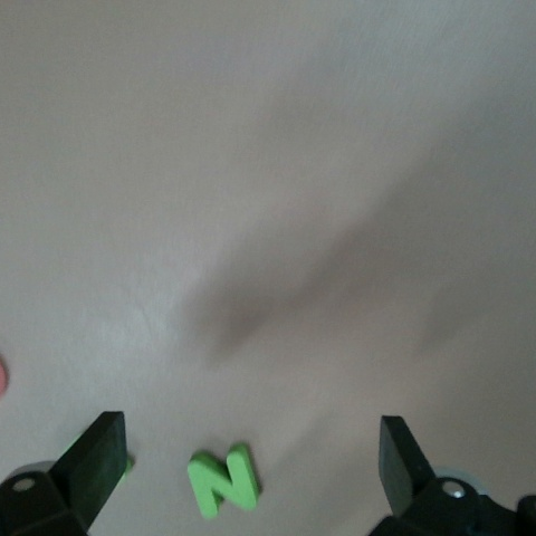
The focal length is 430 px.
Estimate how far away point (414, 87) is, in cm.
18.8
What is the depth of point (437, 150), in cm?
19.2
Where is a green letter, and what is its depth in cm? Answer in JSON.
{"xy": [225, 481], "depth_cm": 21.1}
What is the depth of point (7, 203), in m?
0.203
